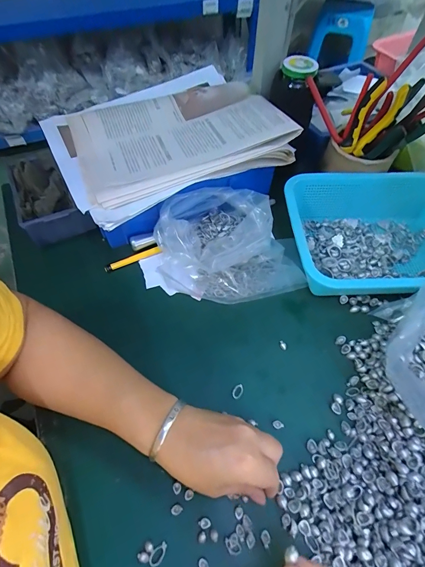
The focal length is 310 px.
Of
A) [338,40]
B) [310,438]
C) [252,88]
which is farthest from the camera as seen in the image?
[338,40]

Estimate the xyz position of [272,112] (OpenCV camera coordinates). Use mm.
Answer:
(80, -230, 421)

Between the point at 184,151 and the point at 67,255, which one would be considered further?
the point at 67,255

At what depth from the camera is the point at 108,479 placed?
0.31 meters

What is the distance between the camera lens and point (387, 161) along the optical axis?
0.45 metres

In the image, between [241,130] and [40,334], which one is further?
[241,130]

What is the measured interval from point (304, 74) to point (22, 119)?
2356 mm

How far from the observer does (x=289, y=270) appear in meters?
0.44

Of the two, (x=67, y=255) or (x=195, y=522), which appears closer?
(x=195, y=522)

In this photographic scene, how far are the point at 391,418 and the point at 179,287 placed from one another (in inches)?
11.14

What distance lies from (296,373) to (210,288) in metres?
0.15

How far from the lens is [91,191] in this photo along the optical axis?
1.278ft

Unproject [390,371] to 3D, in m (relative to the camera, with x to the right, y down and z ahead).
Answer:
(0.182, 0.090, 0.320)

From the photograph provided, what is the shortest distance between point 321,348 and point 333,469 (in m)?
0.13

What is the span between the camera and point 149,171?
38.1 centimetres

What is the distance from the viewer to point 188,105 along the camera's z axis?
1.537ft

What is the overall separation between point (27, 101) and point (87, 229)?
2.08 metres

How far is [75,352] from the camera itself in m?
0.29

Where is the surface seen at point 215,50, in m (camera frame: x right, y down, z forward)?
(0.014, -1.153, 1.547)

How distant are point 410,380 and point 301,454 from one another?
0.13 metres

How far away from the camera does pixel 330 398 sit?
0.35 metres

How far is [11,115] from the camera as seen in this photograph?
2.08 meters

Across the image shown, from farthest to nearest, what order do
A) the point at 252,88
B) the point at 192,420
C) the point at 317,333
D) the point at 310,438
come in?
the point at 252,88 > the point at 317,333 > the point at 310,438 > the point at 192,420
